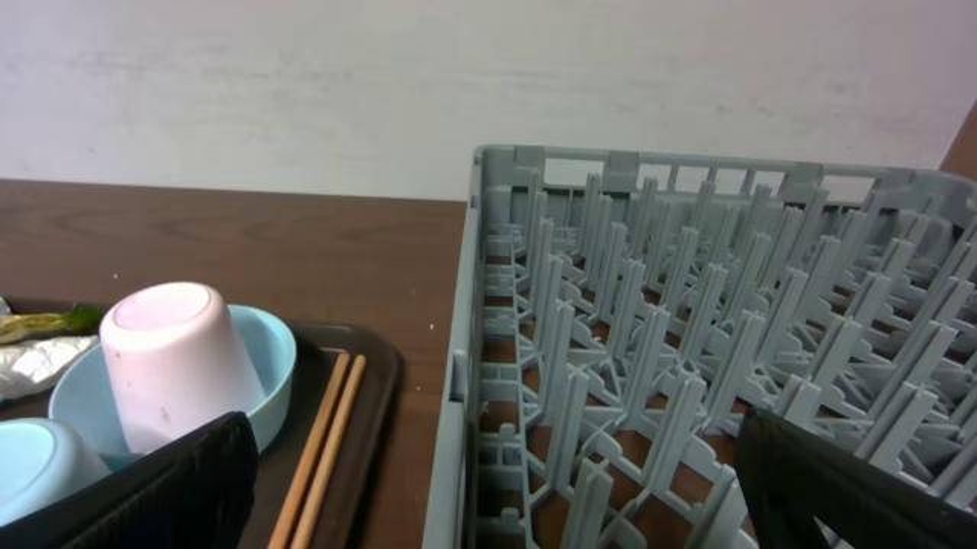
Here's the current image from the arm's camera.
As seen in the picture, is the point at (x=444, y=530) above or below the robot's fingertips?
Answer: below
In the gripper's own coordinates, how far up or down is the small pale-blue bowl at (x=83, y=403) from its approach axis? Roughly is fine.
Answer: down by 10 cm
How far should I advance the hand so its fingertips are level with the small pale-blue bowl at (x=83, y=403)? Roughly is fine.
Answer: approx. 14 cm
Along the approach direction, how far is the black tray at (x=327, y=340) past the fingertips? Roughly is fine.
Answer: approx. 24 cm
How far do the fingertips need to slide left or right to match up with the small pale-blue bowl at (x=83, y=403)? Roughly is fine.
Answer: left by 22 cm
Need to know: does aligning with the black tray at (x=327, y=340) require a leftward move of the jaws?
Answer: yep
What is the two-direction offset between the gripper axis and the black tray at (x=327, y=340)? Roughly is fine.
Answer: left by 12 cm, down by 13 cm
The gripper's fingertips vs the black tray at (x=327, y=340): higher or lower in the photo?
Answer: lower
